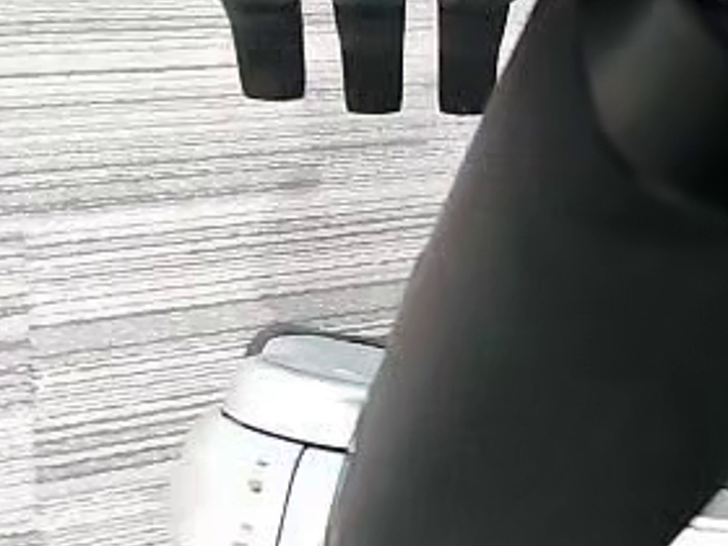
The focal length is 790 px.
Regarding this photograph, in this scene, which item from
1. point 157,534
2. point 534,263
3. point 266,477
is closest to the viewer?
point 534,263

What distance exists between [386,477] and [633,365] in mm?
39

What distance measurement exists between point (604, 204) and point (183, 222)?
588 mm

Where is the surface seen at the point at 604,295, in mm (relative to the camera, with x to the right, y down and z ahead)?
(20, 2, 65)

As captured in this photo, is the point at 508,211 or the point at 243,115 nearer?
the point at 508,211

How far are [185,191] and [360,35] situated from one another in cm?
50.1

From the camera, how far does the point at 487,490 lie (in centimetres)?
8.7

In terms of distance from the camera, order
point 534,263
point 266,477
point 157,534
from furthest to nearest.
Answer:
1. point 157,534
2. point 266,477
3. point 534,263

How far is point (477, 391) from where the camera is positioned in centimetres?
7.9

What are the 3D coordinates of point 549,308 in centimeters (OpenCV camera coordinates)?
(1.6, 0.3, 6.8)

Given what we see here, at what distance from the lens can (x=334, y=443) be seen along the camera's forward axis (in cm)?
31.1

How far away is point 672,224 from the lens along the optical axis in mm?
58

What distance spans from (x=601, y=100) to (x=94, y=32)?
65.0cm

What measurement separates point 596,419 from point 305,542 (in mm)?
243

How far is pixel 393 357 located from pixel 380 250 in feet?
1.82

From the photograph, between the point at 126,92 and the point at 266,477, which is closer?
the point at 266,477

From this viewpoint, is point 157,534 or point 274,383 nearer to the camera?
point 274,383

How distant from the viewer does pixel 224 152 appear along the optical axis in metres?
0.64

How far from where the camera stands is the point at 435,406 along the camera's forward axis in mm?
85

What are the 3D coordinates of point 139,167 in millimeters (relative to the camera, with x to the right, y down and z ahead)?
(-173, -83, 626)

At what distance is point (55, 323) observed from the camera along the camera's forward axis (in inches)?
23.76

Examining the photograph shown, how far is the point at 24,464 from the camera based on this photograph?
59.1cm

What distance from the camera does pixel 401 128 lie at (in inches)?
26.17
